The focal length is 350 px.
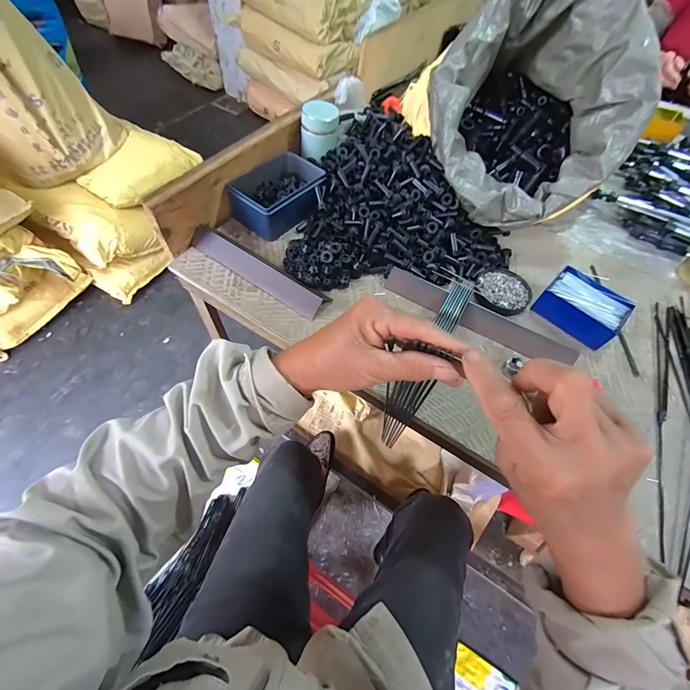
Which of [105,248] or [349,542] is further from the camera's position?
[105,248]

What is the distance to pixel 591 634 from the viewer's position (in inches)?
8.29

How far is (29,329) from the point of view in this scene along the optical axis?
1441mm

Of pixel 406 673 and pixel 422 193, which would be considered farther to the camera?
pixel 422 193

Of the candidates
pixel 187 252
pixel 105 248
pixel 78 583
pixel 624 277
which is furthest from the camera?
pixel 105 248

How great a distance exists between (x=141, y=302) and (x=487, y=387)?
1.73 metres

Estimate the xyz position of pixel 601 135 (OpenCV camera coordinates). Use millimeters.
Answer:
(381, -310, 513)

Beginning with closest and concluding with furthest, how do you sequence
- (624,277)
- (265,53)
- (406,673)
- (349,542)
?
(406,673)
(624,277)
(349,542)
(265,53)

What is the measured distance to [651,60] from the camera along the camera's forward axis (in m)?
0.47

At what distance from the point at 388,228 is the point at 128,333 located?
140.2 centimetres

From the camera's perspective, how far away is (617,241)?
67.2 cm

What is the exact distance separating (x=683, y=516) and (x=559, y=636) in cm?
28.7

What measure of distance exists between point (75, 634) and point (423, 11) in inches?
46.99

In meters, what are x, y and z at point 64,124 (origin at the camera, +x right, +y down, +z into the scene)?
(-1.084, -0.853, 1.335)

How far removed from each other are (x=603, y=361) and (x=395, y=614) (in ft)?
1.54

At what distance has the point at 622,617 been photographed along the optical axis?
0.686 feet

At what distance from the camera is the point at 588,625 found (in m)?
0.21

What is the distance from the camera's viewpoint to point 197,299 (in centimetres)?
61.5

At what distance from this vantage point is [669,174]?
0.65 m

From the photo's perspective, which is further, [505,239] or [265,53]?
[265,53]

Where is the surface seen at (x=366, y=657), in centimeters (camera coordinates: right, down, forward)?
(2.8, 40.7, 45.1)

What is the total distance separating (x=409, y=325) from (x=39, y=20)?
102.93 inches

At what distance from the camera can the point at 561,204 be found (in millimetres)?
545
